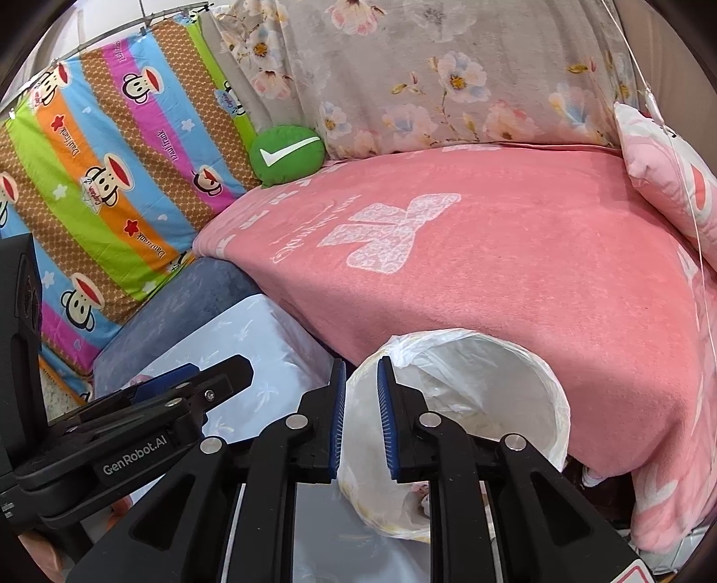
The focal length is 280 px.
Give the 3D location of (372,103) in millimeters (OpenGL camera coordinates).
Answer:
(42, 712, -814)

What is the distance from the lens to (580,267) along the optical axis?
0.919 feet

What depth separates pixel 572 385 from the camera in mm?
231

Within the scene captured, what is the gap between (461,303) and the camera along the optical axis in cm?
32.1

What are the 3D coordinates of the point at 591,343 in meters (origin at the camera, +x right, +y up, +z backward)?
(0.242, -0.044, -0.214)

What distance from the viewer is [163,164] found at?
30.97 inches

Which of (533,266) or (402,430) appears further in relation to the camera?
(533,266)

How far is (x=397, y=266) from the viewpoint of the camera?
1.348 feet

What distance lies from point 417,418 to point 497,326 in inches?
9.70

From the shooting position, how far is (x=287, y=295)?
616 mm

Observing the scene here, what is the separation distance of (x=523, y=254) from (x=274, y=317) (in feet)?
1.454

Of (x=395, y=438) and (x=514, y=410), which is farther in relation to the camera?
(x=514, y=410)

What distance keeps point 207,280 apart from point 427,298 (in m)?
0.746

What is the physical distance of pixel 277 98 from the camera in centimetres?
96.6

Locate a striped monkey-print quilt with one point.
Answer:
(112,179)

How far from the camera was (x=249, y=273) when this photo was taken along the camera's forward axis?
2.436ft

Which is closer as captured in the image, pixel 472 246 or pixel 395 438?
pixel 395 438

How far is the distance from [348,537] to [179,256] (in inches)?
46.69
